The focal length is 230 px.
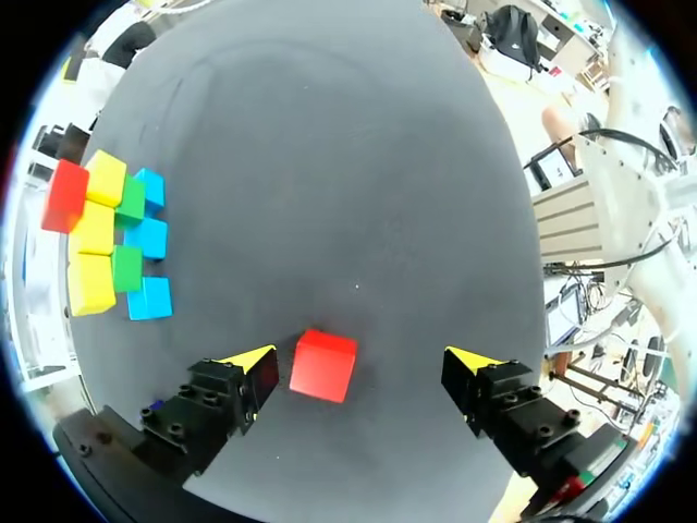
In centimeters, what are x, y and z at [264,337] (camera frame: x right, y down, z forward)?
(-6.3, 4.7, 13.8)

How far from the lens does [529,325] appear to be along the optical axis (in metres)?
0.141

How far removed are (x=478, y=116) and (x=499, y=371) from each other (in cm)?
19.4

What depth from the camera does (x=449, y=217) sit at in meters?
0.143

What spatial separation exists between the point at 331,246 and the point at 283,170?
0.064 meters

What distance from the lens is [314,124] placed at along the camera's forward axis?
0.144 meters

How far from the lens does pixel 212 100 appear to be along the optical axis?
0.144m

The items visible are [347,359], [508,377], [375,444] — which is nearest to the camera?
[508,377]

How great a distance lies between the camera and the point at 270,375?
9.6 centimetres

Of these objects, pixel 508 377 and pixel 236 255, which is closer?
pixel 508 377

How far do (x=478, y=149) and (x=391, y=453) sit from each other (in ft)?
0.821

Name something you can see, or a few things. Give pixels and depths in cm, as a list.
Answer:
- loose red cube (323, 367): 11.0 cm

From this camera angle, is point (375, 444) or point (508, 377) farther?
point (375, 444)

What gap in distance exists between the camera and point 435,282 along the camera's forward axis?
0.141 m

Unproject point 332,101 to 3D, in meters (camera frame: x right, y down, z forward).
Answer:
(-0.021, -0.129, 0.145)

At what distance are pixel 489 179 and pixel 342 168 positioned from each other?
0.110 m

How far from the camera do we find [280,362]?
0.138m

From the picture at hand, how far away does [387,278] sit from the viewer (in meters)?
0.141
